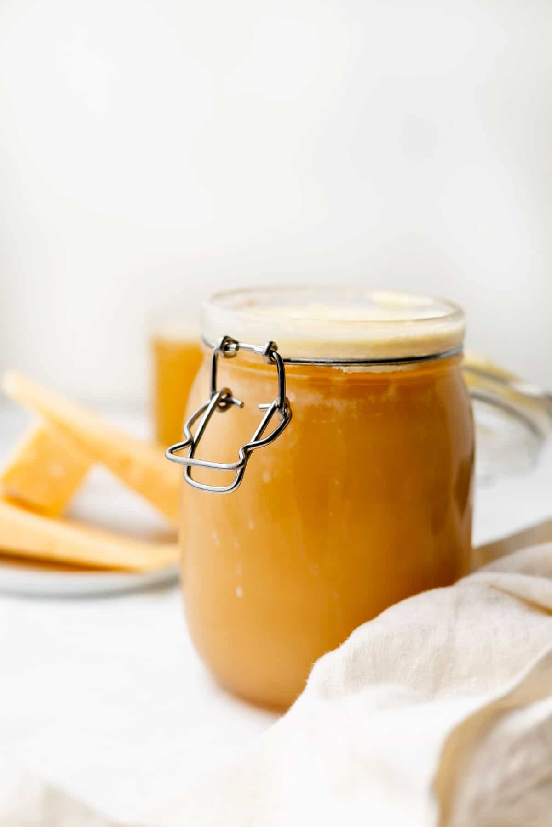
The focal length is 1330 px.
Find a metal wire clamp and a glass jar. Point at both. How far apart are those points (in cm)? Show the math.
Metal wire clamp: at (226, 404), depth: about 47.6 cm
Glass jar: at (319, 476), depth: about 46.2 cm
Gap in the image plane: about 4.2 cm
Depth gap = 47.6 - 46.2 = 1.4 cm
Straight-line distance = sqrt(gap in the image plane^2 + depth gap^2) = sqrt(4.2^2 + 1.4^2) = 4.4 cm
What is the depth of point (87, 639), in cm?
55.8
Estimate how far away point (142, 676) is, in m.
0.525
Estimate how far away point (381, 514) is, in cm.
46.5
